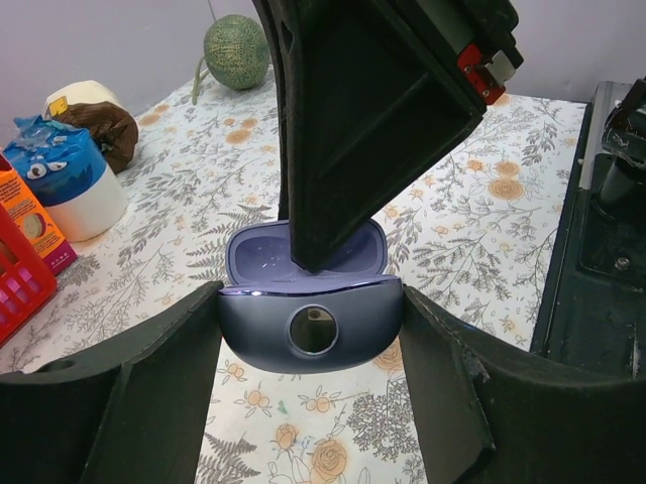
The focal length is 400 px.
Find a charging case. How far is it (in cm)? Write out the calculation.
Location: (313, 321)
Opposite edges: (220, 297), (403, 297)
Apparent span = 403 − 220 = 183 px
Actual span ≈ 6.0 cm
Distance from the camera = focal length × actual span ÷ apparent span = 400 × 6.0 ÷ 183 = 13.1 cm
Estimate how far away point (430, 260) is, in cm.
42.1
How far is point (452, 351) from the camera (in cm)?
8.8
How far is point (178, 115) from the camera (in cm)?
71.6
